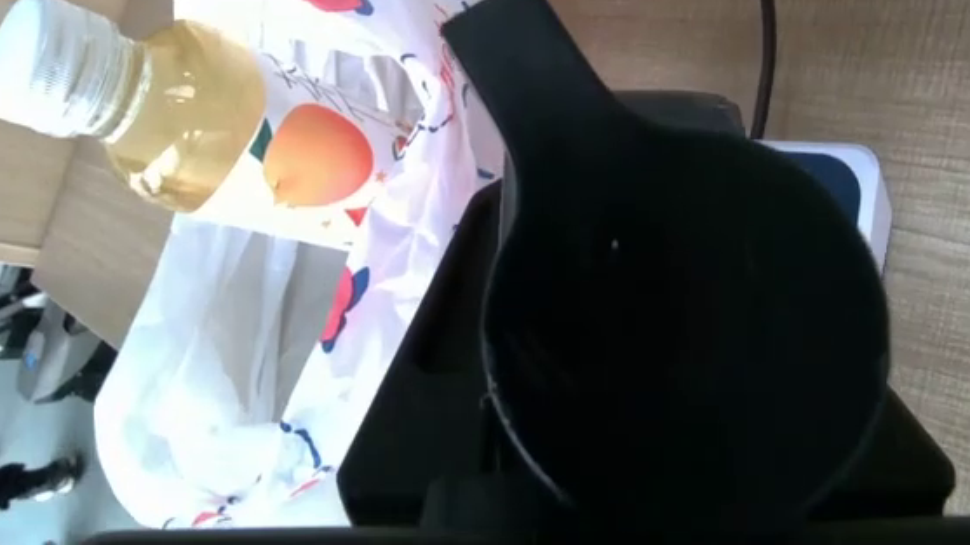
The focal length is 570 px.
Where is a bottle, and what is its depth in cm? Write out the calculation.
Location: (244, 145)
Edge pixels: (149, 198), (225, 38)
Size in the image = √((225 - 149)² + (198 - 38)²) = 177 px
Actual size ≈ 6.2 cm
Distance from the camera = focal length × actual size / size in the image = 570 × 6.2 / 177 = 20.0 cm
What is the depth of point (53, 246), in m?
0.552
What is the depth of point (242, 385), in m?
0.346
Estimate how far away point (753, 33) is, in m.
0.241
